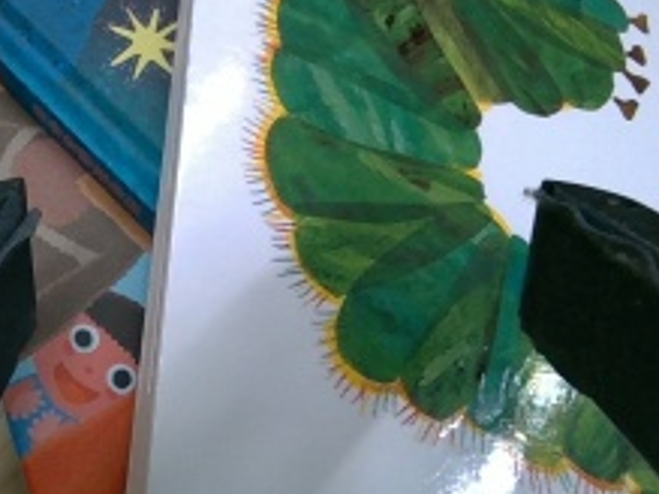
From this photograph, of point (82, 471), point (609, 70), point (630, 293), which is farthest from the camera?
point (609, 70)

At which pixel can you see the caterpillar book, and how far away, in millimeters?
[416,239], 121 millimeters

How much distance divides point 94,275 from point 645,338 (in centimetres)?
8.6

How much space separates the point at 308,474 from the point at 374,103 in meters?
0.07

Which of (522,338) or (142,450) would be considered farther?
(522,338)

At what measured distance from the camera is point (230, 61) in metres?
0.12

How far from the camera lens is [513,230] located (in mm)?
132

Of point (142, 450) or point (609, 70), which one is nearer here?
point (142, 450)

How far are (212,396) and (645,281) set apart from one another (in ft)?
0.17

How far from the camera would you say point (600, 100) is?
6.16 inches

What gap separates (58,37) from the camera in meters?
0.12

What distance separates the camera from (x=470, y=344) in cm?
11.8

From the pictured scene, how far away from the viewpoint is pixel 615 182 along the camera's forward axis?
0.14m

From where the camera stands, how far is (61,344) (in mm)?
110

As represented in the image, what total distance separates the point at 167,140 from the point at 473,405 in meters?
0.07

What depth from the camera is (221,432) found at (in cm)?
8.3

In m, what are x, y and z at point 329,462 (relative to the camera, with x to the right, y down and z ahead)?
(0.000, 0.028, 0.088)

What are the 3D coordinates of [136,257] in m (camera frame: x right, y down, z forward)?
(-0.037, 0.002, 0.120)
